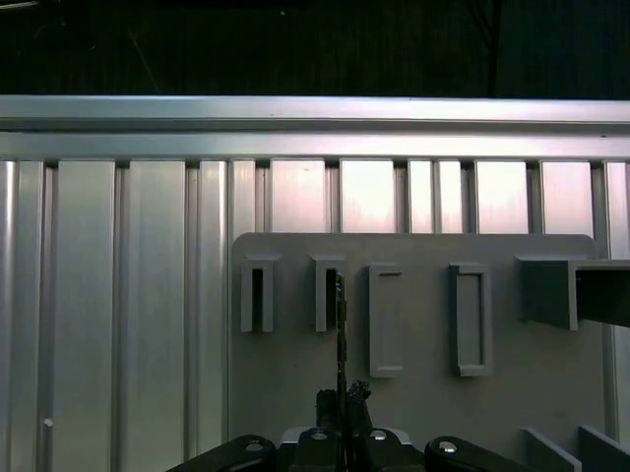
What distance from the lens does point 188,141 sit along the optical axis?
0.721 feet

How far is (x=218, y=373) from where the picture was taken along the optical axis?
0.213 metres

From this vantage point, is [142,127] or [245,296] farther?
[142,127]

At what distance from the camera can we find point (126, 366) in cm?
21.2

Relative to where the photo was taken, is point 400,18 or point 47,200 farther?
point 400,18

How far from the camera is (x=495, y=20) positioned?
949 millimetres

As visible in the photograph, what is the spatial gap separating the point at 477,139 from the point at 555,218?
6.5 centimetres

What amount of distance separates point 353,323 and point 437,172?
0.325 ft

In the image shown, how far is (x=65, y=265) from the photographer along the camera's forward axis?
0.212 metres

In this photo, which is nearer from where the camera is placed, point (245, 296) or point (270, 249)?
point (245, 296)

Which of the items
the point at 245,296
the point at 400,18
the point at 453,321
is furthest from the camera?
the point at 400,18

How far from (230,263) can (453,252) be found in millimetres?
124

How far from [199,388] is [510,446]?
6.86 inches

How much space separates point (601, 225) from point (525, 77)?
106.5 cm

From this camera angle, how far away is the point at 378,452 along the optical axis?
104 mm

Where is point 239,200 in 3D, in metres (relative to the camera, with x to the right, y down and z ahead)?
(-0.042, -0.023, 0.220)

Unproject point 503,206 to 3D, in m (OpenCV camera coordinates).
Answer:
(0.110, -0.020, 0.225)

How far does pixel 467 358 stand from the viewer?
0.205 metres

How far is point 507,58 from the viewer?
1.093 m

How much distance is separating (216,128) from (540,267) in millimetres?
193

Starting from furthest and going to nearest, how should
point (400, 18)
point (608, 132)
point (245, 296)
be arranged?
point (400, 18) > point (608, 132) > point (245, 296)

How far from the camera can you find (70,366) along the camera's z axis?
0.689ft

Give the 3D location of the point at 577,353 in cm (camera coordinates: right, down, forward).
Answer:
(14.9, 6.3, 21.7)
